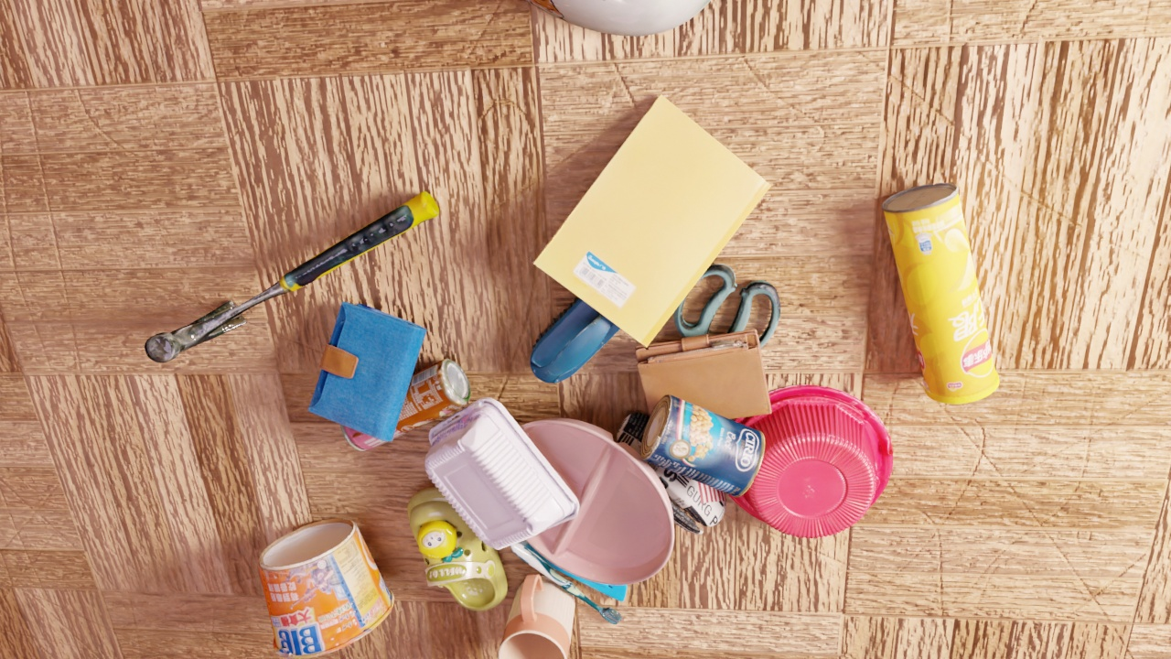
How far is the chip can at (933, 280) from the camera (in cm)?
83.0
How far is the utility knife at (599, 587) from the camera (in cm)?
104.5
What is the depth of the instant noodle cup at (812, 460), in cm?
93.0
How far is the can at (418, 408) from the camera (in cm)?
95.6
